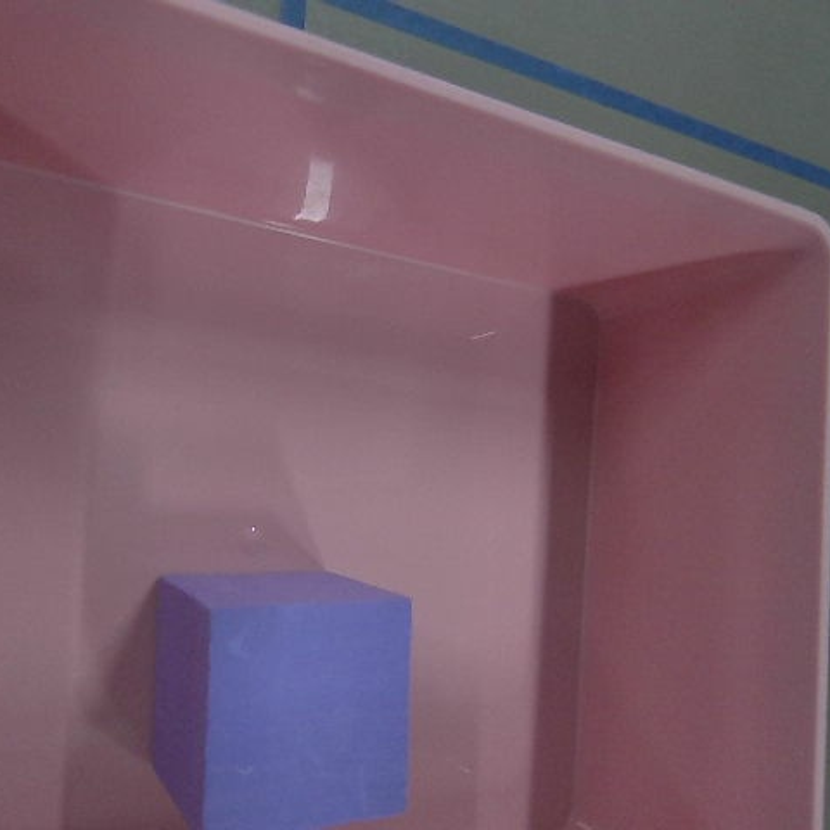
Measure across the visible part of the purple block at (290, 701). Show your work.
Real size ≈ 7.8 cm
Opposite edges: (156, 701), (407, 701)
Size in the image = 407 - 156 = 251 px
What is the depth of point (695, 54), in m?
0.39
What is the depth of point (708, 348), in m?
0.30
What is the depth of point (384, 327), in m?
0.30
